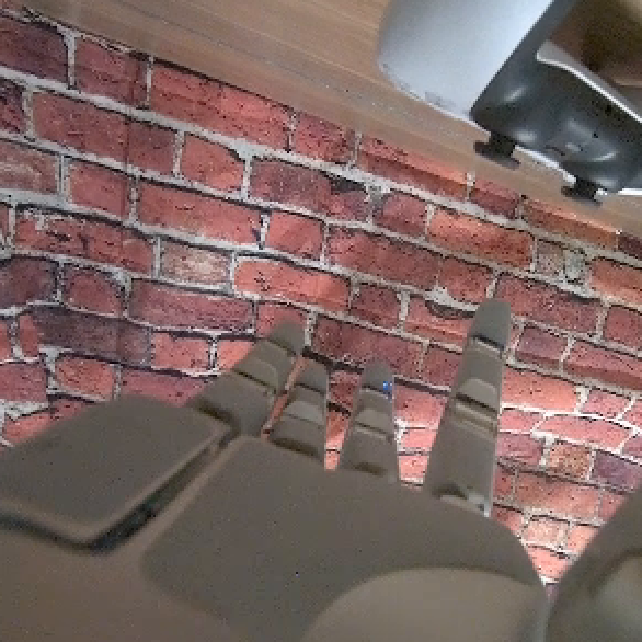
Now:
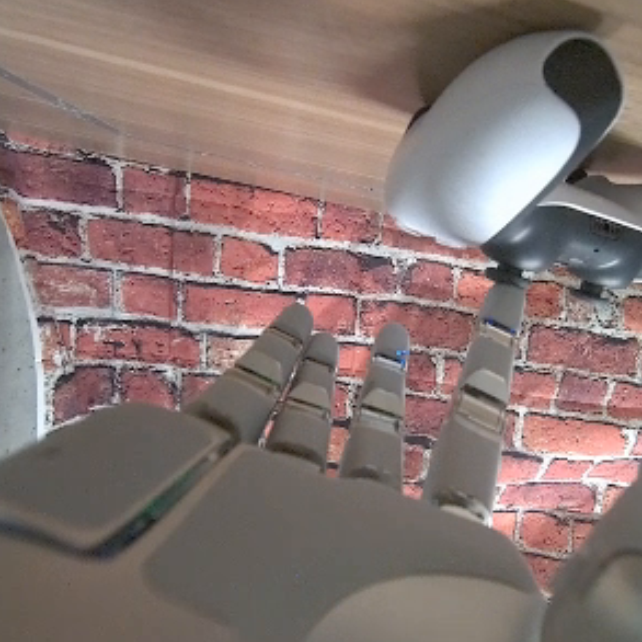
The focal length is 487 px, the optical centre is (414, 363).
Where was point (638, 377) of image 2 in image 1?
[597, 338]
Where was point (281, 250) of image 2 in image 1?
[248, 158]
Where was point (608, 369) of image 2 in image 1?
[568, 326]
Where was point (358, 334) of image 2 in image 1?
[323, 260]
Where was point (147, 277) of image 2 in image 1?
[99, 167]
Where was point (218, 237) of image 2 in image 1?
[179, 134]
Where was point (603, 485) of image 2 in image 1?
[551, 439]
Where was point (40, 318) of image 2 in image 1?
out of view
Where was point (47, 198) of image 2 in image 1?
out of view
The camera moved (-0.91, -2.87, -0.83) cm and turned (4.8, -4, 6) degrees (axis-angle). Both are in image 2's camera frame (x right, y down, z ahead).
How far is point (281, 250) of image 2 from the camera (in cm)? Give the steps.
In image 1: (248, 158)
Lens distortion: small, but non-square pixels can throw off triangulation
Depth ≈ 75.0 cm
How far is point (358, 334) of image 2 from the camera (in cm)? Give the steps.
In image 1: (323, 260)
Lens distortion: small, but non-square pixels can throw off triangulation
Depth ≈ 81.0 cm
